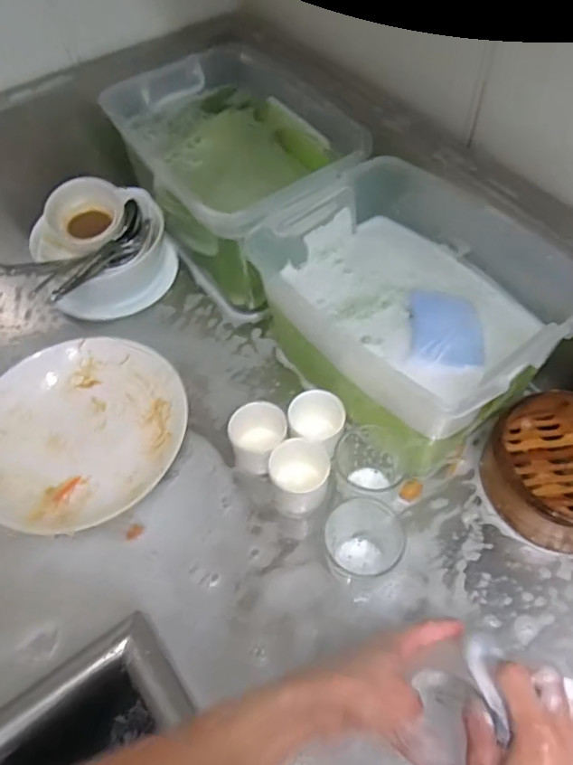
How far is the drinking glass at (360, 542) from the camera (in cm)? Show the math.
Edges: (323, 536), (406, 536)
Real span ≈ 8.4 cm
Span in the image = 406 − 323 = 83 px
Focal length ≈ 570 px
Depth = focal length × real span ÷ span in the image = 570 × 8.4 ÷ 83 = 57.7 cm
